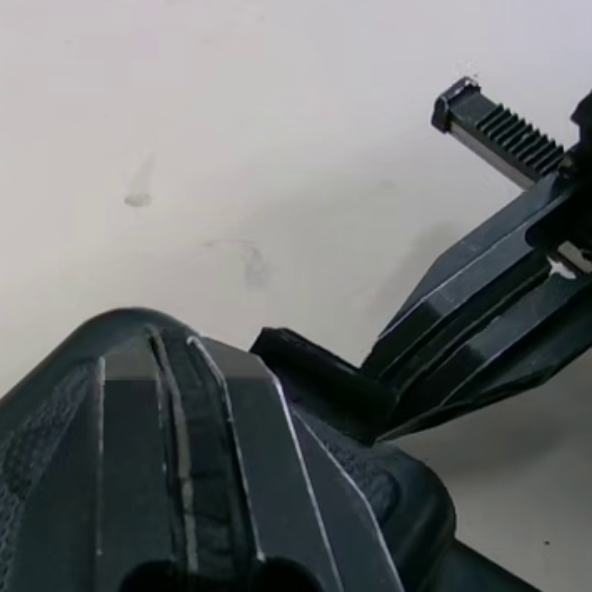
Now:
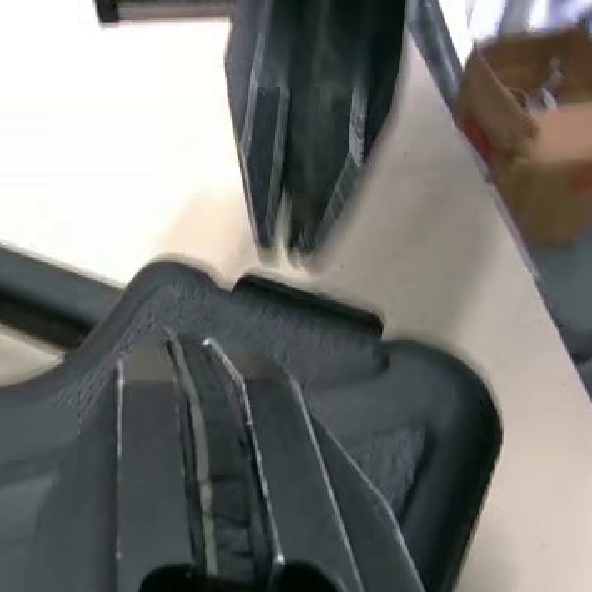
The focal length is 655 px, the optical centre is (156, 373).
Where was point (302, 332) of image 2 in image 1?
moved
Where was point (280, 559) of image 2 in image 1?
on the gripper
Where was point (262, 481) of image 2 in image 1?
on the gripper
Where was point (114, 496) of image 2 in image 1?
on the gripper
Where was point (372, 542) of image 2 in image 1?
on the gripper
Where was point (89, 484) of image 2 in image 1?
on the gripper
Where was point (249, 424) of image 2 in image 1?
on the gripper
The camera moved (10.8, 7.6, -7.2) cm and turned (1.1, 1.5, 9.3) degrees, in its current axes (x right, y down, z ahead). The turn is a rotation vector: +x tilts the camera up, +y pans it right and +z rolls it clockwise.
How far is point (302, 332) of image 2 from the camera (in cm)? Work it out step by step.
Match in image 1: it moved, so can't triangulate
Depth ≈ 12.2 cm
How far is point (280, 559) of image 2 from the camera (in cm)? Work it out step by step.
Match in image 1: it moves with the camera, so can't triangulate
Depth ≈ 5.6 cm
